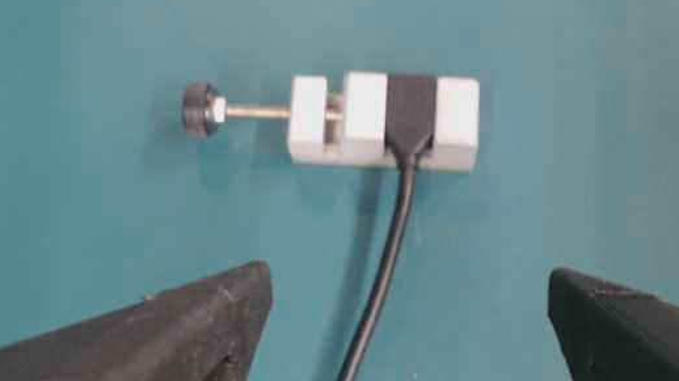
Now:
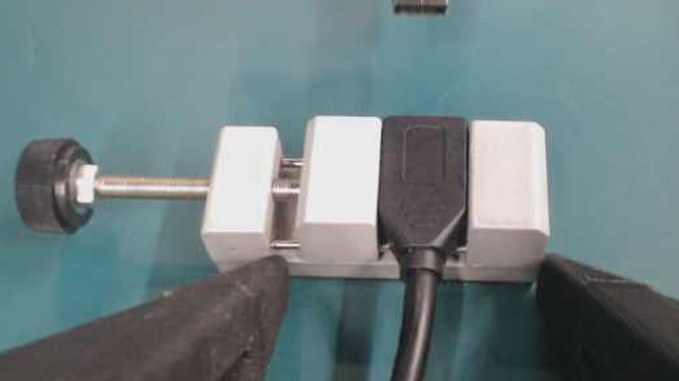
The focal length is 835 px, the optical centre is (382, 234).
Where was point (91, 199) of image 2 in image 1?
[223, 120]
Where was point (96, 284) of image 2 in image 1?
[223, 166]
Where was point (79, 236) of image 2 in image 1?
[212, 138]
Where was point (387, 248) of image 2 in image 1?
[389, 150]
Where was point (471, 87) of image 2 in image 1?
[437, 52]
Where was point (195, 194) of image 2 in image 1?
[282, 117]
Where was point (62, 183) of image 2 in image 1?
[208, 110]
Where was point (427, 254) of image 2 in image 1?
[411, 156]
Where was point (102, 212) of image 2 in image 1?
[223, 124]
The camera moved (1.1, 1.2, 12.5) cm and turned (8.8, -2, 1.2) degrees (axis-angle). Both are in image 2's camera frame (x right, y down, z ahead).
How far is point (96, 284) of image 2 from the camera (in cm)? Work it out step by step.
In image 1: (223, 166)
Lens distortion: small
Without the rotation = (223, 166) rotated by (-8.8, 2, -1.2) degrees = (253, 298)
Parallax in x = 253 - 96 = 157 px
Pixels from centre = 253 - 382 = -129 px
Depth = (focal length * move right - pixels from centre * move ahead) / parallax = (835 * 1.1 - (-129) * 12.5) / 157 = (918.5 - (-1612.5)) / 157 = 2531 / 157 = 16.1 cm
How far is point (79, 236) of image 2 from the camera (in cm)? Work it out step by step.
In image 1: (212, 138)
Lens distortion: small
Without the rotation = (212, 138) rotated by (-8.8, 2, -1.2) degrees = (242, 270)
Parallax in x = 242 - 79 = 163 px
Pixels from centre = 242 - 382 = -140 px
Depth = (focal length * move right - pixels from centre * move ahead) / parallax = (835 * 1.1 - (-140) * 12.5) / 163 = (918.5 - (-1750)) / 163 = 2668.5 / 163 = 16.4 cm
